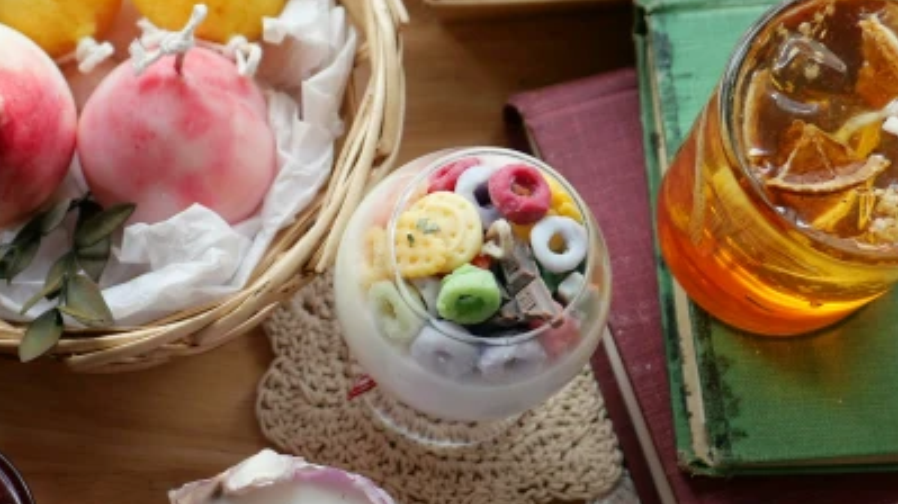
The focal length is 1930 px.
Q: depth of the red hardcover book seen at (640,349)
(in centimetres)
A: 68.5 centimetres
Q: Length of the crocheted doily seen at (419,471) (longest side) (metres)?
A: 0.130 metres
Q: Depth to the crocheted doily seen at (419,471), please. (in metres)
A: 0.690 metres
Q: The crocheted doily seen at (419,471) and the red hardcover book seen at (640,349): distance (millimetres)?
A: 89 millimetres
